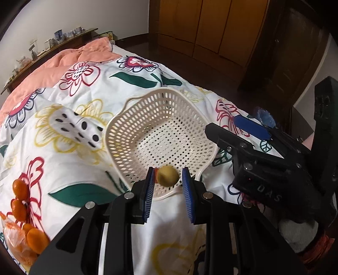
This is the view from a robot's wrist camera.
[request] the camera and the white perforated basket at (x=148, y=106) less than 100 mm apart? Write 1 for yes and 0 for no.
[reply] 0
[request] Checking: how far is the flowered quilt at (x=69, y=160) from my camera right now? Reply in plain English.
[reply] Roughly 155 mm.
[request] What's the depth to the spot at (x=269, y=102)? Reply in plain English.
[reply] I'd say 1394 mm.
